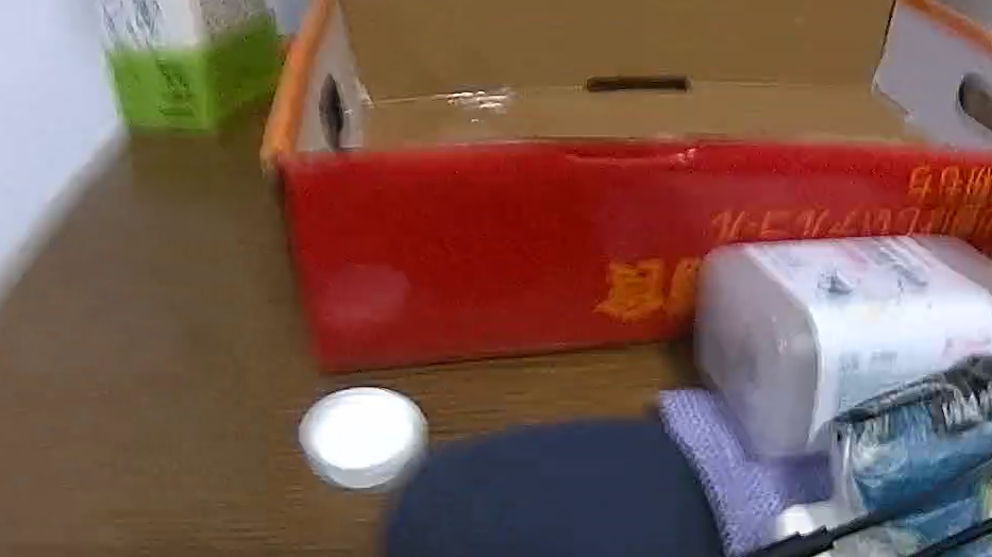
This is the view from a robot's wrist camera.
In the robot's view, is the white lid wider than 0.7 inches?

yes

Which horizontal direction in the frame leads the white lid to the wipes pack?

right

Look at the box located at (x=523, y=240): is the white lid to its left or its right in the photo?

left

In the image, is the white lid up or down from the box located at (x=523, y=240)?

down

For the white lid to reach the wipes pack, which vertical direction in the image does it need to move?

up

